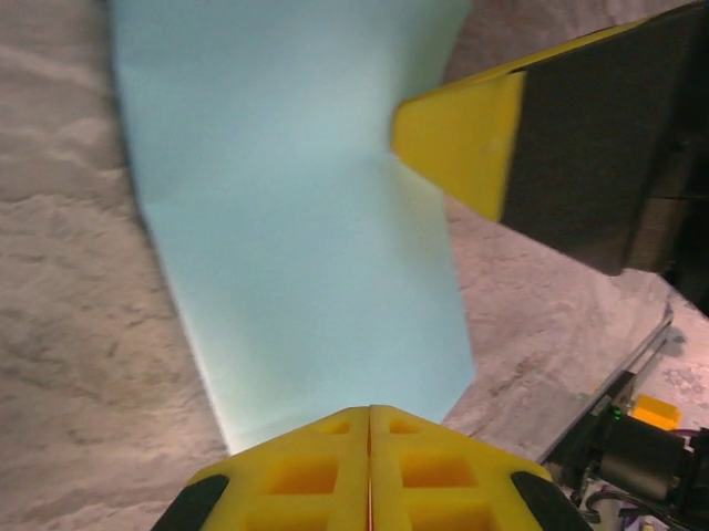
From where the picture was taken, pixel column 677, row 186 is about 99 mm away.
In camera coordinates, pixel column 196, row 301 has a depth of 96 mm.
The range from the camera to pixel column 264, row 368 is 114 mm.
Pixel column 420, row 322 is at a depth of 160 mm.
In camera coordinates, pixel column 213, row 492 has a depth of 60 mm.
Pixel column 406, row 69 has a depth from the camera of 126 mm.
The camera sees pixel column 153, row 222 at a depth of 86 mm.
